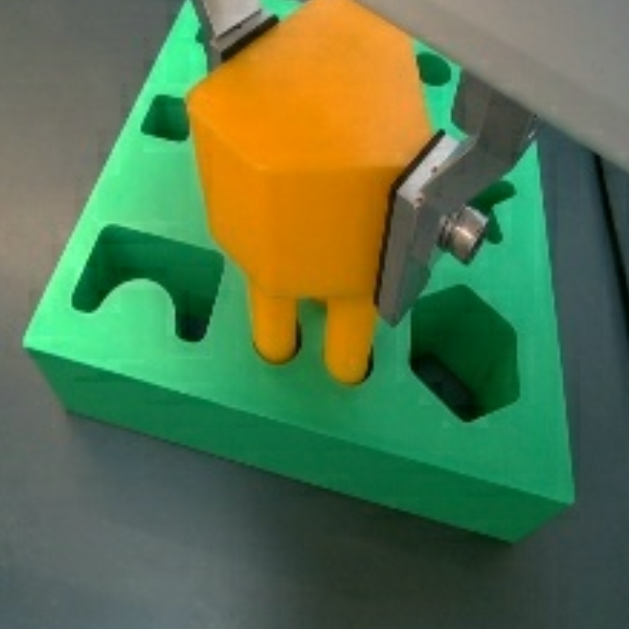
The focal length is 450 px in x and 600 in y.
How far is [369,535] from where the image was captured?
210 millimetres

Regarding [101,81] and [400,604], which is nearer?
[400,604]

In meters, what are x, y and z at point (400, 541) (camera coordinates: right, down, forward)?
(0.040, 0.080, 0.211)

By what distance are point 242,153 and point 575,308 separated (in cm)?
24.7

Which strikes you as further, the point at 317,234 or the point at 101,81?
the point at 101,81

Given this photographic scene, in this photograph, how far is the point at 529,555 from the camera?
0.21 m

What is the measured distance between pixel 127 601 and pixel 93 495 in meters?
0.04

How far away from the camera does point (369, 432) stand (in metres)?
0.18

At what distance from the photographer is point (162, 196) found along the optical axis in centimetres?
21.9

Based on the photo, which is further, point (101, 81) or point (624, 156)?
point (101, 81)

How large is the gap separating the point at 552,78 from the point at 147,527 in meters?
0.20

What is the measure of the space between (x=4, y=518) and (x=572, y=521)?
0.880 feet

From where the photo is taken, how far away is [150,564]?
195 mm

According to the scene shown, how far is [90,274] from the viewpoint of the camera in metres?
0.20

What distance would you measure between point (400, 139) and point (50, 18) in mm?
370

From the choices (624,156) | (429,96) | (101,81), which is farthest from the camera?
(101,81)

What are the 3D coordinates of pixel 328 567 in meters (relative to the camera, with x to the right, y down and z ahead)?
(0.006, 0.086, 0.202)

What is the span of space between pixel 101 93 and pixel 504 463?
31.8 centimetres

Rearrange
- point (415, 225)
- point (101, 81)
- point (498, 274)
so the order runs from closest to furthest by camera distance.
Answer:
point (415, 225)
point (498, 274)
point (101, 81)

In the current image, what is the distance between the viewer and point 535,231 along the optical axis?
9.20 inches

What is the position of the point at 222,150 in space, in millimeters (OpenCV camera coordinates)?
(-24, -32, 117)

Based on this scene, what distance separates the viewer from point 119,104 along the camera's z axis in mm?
318

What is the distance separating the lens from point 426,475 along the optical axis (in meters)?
0.18
